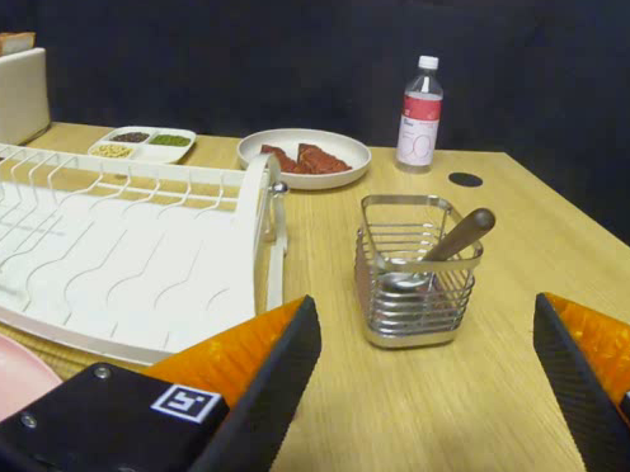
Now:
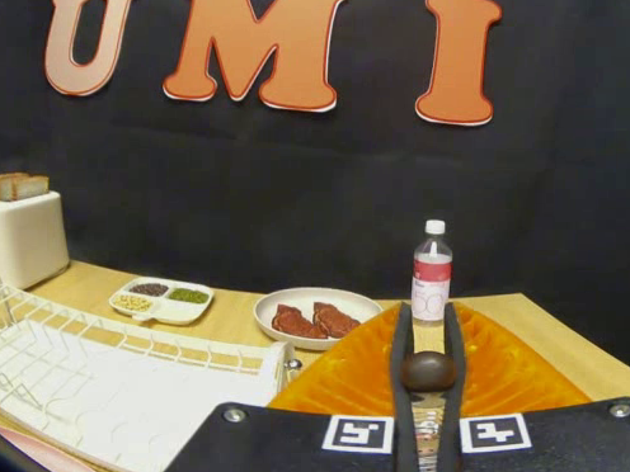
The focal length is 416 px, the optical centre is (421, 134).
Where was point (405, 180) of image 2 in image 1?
[400, 23]
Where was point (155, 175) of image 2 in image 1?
[145, 24]
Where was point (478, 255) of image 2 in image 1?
[466, 108]
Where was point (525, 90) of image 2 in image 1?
out of view
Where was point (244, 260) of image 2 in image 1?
[230, 106]
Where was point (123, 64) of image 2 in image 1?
out of view
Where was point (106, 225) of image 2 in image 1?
[90, 81]
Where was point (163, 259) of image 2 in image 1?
[146, 109]
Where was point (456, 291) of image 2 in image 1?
[443, 138]
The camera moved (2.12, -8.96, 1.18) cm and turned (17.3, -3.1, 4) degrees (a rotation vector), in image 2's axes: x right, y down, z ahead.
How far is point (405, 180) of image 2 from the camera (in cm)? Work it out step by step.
In image 1: (400, 23)
Lens distortion: too large to triangulate
Depth by eye ≈ 74.8 cm
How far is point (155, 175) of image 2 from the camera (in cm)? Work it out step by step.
In image 1: (145, 24)
Lens distortion: too large to triangulate
Depth by eye ≈ 66.4 cm
